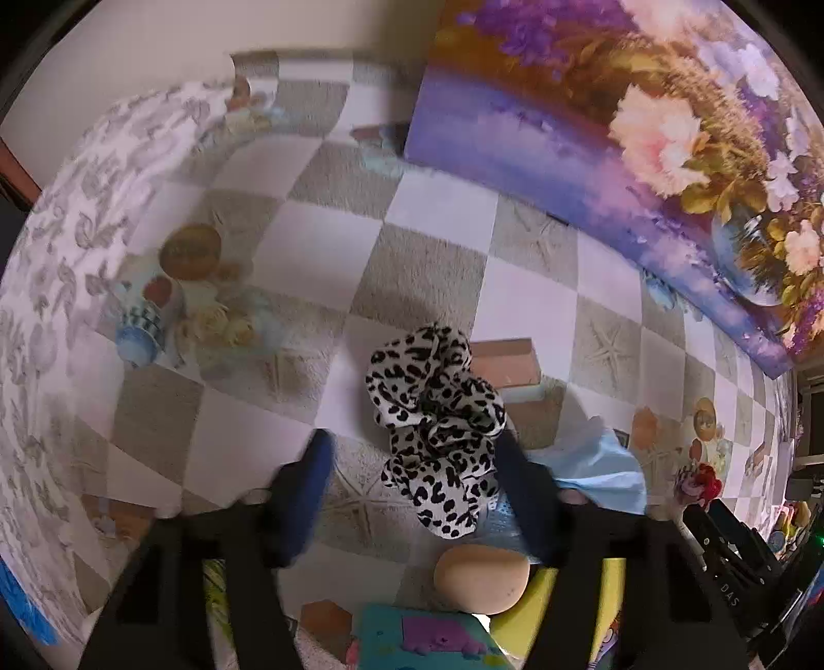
- the checked tablecloth at pixel 289,248 depth estimate (millimetres): 167
- viewer distance to the light blue glove at pixel 598,464 (millimetres): 126
- grip width for the black-and-white leopard-print scrunchie at pixel 438,428 (millimetres): 54
- sensor-to-black-and-white leopard-print scrunchie at pixel 438,428 distance (millimetres): 127
